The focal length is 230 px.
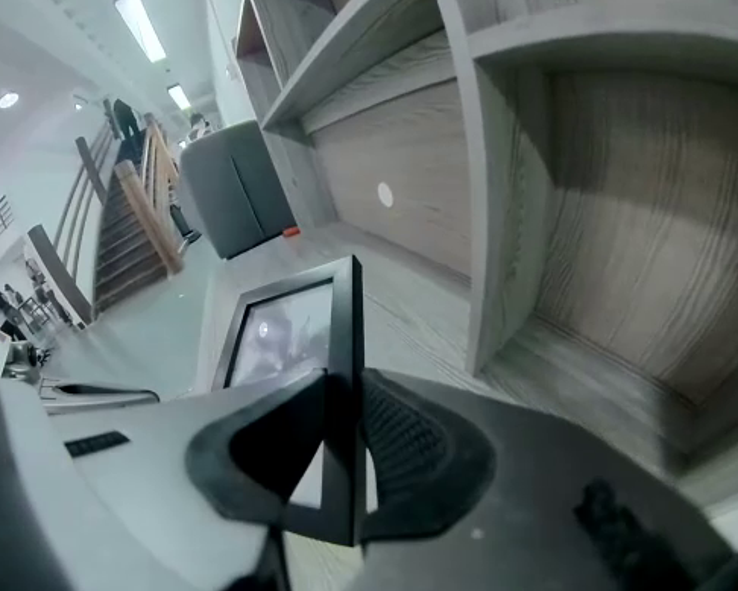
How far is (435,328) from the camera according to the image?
11.75 inches

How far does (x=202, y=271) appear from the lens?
73.87 inches

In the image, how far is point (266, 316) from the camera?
15.1cm

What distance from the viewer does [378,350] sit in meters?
0.29

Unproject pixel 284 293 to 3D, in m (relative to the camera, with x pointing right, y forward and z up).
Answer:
(-0.058, 0.152, 0.000)

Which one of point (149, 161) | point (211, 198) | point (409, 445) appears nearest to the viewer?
point (409, 445)

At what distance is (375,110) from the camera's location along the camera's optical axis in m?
0.30

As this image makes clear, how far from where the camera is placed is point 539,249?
194 millimetres

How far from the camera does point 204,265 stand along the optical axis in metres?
1.99

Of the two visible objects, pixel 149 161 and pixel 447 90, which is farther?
pixel 149 161

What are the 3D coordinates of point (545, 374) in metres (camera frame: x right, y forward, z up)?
(0.187, 0.211, -0.089)

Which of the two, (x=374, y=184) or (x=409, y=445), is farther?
(x=374, y=184)

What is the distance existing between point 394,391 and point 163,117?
5143 millimetres

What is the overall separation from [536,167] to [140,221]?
9.269ft

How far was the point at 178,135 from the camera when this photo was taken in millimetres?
2609

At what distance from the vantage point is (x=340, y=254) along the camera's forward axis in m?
0.51

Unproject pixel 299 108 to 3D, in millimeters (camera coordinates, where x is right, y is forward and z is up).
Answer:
(-143, 371, 394)

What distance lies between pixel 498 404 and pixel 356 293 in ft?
0.30

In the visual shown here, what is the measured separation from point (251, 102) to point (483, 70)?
634 mm

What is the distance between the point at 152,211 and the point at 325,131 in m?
2.36

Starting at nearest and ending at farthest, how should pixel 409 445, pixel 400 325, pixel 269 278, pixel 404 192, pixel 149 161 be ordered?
pixel 409 445 → pixel 400 325 → pixel 404 192 → pixel 269 278 → pixel 149 161

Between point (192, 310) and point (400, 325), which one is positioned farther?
point (192, 310)

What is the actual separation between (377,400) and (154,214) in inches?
107.87
